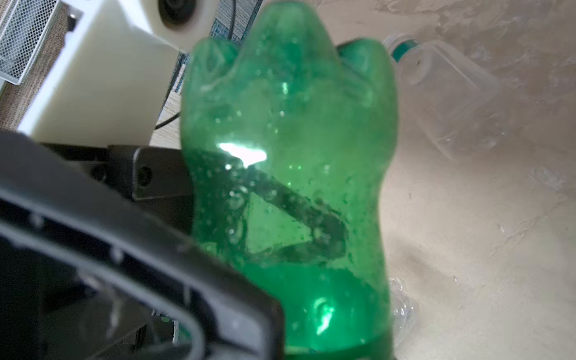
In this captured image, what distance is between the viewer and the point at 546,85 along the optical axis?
23.0 centimetres

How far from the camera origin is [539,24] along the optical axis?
0.25 meters

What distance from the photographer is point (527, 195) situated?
8.61 inches

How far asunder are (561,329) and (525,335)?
0.02 metres

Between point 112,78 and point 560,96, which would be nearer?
point 112,78

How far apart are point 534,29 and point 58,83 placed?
0.35m

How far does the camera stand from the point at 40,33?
517 mm

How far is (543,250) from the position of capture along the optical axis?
0.20 m

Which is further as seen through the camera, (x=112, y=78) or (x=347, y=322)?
(x=112, y=78)

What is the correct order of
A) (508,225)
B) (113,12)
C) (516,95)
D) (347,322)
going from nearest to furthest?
(347,322) → (113,12) → (508,225) → (516,95)

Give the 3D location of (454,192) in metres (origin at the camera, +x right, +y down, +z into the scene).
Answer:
(0.152, 0.011, 0.256)

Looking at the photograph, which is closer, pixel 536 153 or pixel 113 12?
pixel 113 12

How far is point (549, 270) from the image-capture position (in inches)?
7.79

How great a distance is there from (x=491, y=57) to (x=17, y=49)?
0.74 metres

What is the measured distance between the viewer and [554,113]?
0.22 m

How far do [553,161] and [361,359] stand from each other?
0.819 ft

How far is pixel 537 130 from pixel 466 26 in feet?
0.45

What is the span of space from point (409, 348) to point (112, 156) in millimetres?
266

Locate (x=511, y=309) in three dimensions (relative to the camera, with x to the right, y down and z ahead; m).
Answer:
(0.165, 0.090, 0.206)

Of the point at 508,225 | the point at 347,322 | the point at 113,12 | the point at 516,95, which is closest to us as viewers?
the point at 347,322

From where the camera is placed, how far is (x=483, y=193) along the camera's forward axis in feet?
0.79

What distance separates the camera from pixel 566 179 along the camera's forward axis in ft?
0.67

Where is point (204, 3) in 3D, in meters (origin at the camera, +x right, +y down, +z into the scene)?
(-0.035, -0.069, 0.116)
